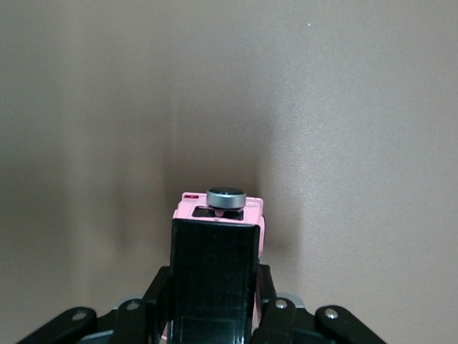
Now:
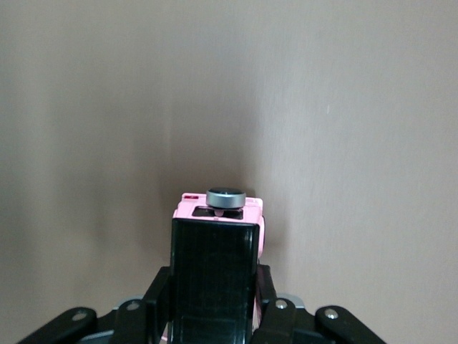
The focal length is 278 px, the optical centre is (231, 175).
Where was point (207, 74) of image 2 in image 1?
out of view
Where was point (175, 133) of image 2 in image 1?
[150, 57]
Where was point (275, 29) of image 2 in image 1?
out of view
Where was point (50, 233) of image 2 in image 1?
[28, 162]
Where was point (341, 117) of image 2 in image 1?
[321, 37]
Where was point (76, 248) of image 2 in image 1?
[53, 177]
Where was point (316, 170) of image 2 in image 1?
[295, 94]
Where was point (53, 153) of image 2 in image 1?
[30, 80]
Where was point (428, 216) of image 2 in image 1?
[415, 143]
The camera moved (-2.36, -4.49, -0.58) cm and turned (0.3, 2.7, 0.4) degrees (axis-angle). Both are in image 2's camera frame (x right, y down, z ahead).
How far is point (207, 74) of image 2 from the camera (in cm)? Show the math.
Match in image 1: out of view, so can't triangulate
Depth: about 17.0 cm
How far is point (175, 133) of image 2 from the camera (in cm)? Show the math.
Match in image 1: (150, 57)
Lens distortion: small
Without the rotation = (150, 57) rotated by (-0.3, -2.7, -0.4) degrees = (135, 58)
Disparity in y = 58 - 133 = -75 px
Pixels from centre = 58 - 175 = -117 px
Depth = (focal length * move down - pixels from centre * move ahead) / disparity = (278 * (-4.49) - (-117) * (-0.58)) / (-75) = (-1248.22 - 67.86) / (-75) = -1316.08 / (-75) = 17.5 cm
